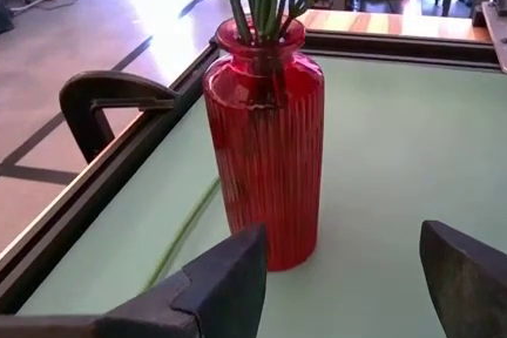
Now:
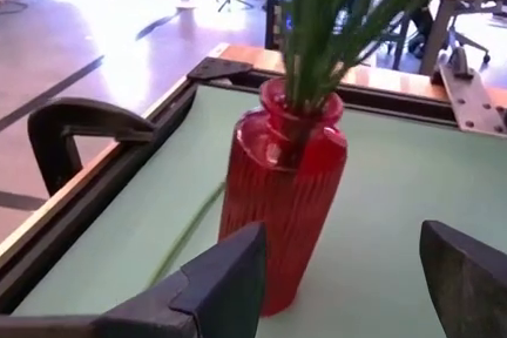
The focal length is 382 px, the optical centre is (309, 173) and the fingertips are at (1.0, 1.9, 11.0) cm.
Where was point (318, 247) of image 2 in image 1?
[324, 190]
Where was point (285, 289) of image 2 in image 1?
[299, 241]
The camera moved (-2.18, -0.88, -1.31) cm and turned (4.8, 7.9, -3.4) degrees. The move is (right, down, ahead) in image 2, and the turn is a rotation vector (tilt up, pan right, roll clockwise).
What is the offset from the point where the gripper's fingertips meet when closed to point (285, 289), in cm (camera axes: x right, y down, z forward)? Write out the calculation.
In image 1: (299, 241)
Lens distortion: small
With the camera's turn undone = (299, 241) rotated by (-4.8, -7.9, 3.4) degrees = (240, 274)
Shift in x = 240 - 285 = -45 px
Pixels from centre = 240 - 309 = -69 px
Depth = (focal length * move right - pixels from centre * move ahead) / shift = (382 * (-2.18) - (-69) * (-1.31)) / (-45) = (-832.76 - 90.39) / (-45) = -923.15 / (-45) = 20.5 cm
Right of the camera = (x - centre x) * depth / focal length = (285 - 309) * 20.5 / 382 = -1.3 cm
Down from the camera = (y - centre y) * depth / focal length = (289 - 173) * 20.5 / 382 = 6.2 cm
From the fingertips = (right, down, depth) - fingertips = (-1.3, 6.2, 20.5) - (1.0, 1.9, 11.0) = (-2.3, 4.3, 9.5) cm
If I closed now, would that point be between the fingertips? no
